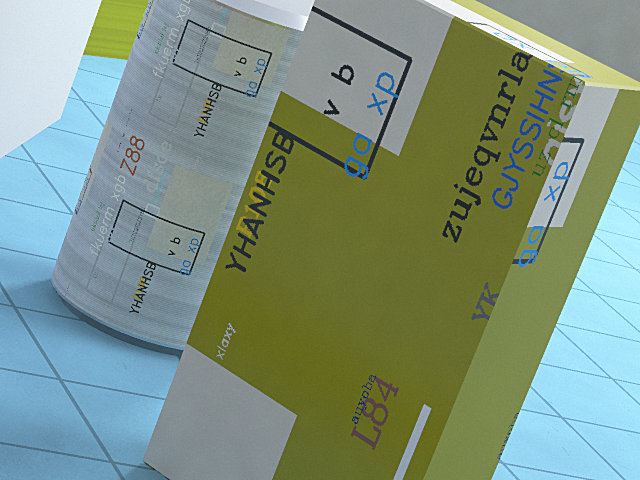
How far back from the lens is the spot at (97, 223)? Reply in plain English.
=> The estimated depth of the spot at (97, 223) from the camera is 30.9 inches.
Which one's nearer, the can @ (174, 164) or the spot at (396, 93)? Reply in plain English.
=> Of the can @ (174, 164) and the spot at (396, 93), the camera is closer to the spot at (396, 93).
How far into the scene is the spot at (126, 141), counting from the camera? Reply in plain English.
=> From the viewpoint of this photo, the spot at (126, 141) is 30.6 inches away.
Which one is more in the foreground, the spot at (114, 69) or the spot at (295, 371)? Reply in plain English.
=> The nearer to the camera, of the spot at (114, 69) and the spot at (295, 371), is the spot at (295, 371).
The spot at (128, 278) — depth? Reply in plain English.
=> The depth of the spot at (128, 278) is 30.7 inches.
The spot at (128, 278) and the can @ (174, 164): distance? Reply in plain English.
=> The direct distance between the spot at (128, 278) and the can @ (174, 164) works out to 1.6 inches.
